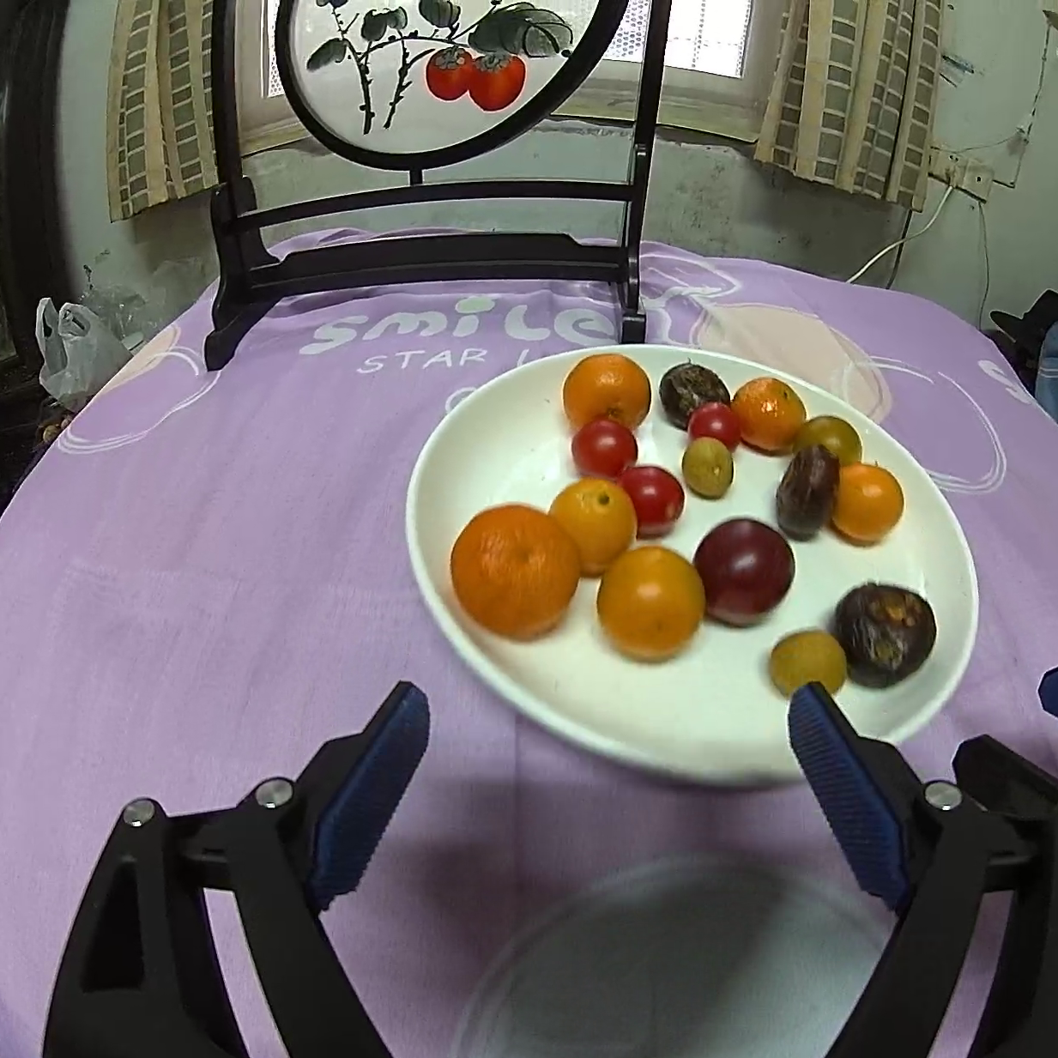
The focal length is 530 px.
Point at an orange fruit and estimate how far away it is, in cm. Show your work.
Position in the image: (513, 563)
Edges: (455, 540), (571, 598)
Size in the image = sqrt((571 - 455)^2 + (598 - 540)^2) = 130 px
Actual size: about 4.3 cm
Distance = focal length * actual size / size in the image = 530 * 4.3 / 130 = 17.5 cm
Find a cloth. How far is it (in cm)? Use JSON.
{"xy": [189, 601], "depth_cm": 18.0}
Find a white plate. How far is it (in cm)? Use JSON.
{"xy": [704, 714], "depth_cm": 17.4}
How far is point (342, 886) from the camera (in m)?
0.064
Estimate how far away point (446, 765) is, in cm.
15.8
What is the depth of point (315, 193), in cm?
73.9
